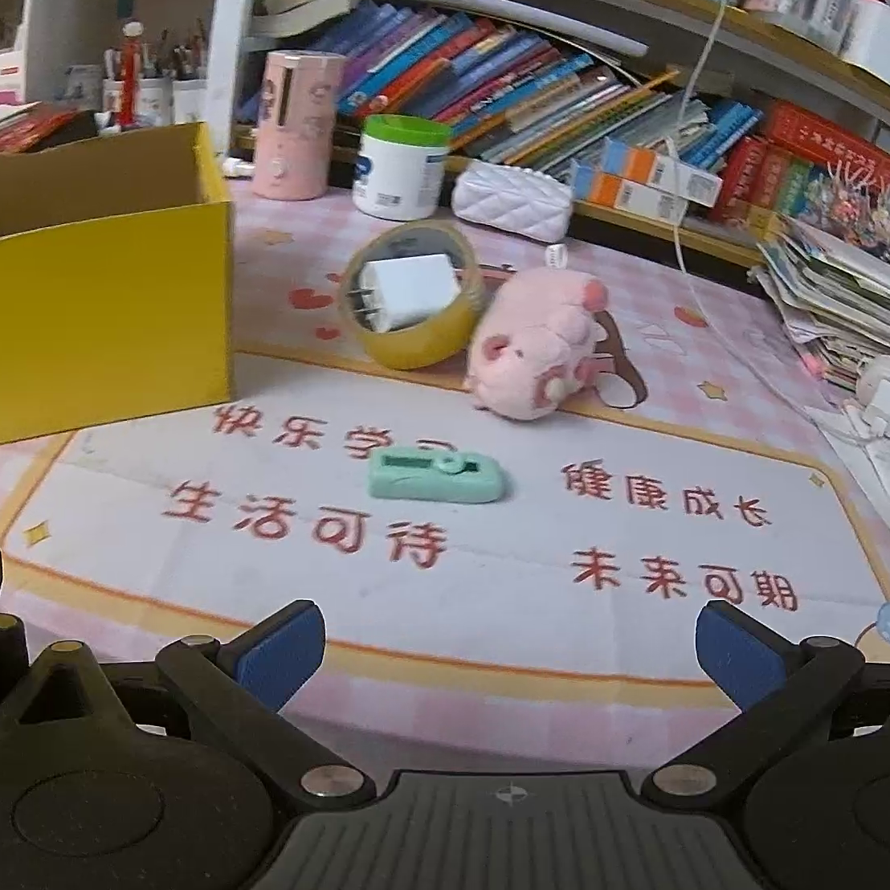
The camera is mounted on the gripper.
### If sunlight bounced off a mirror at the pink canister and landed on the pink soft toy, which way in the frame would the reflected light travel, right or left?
right

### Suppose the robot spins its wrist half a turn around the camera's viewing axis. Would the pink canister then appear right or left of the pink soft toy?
right

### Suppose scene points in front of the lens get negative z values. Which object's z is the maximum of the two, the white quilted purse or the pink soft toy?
the pink soft toy

